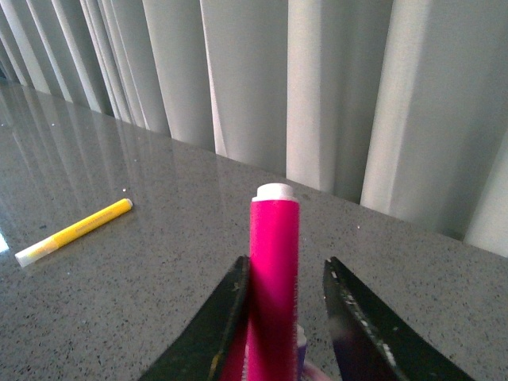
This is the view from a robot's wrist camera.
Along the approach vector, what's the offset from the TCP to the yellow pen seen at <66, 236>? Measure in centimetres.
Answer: Around 22.1 centimetres forward.
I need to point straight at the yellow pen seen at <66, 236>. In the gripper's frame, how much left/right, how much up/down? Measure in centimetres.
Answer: Shift 23.2 centimetres left and 16.0 centimetres down.
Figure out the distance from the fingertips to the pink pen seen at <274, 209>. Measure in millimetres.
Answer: Something like 21 millimetres.
